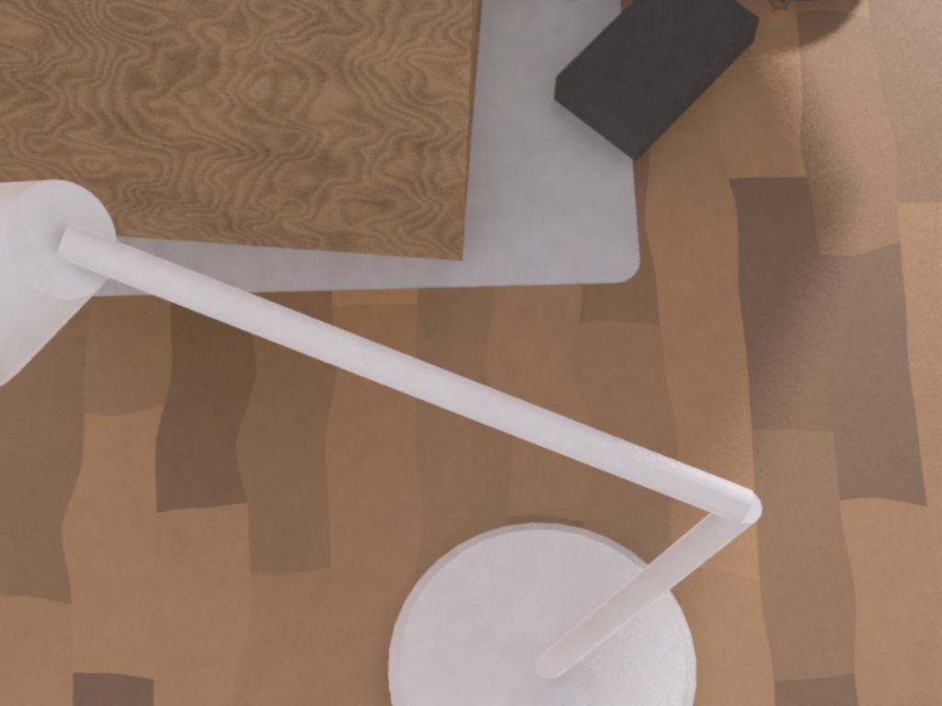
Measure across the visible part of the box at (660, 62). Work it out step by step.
True size ≈ 5.5 cm
Opposite edges: (615, 18), (697, 98)
Size in the image = sqrt((697 - 615)^2 + (98 - 18)^2) = 115 px
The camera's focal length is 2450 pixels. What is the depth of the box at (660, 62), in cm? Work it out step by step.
Distance from the camera = focal length * true size / size in the image = 2450 * 5.5 / 115 = 117.2 cm
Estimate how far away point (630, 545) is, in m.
1.09
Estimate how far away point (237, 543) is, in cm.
109.1
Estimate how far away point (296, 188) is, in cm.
109.7
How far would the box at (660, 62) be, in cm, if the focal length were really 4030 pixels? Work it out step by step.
Distance from the camera = focal length * true size / size in the image = 4030 * 5.5 / 115 = 192.7 cm
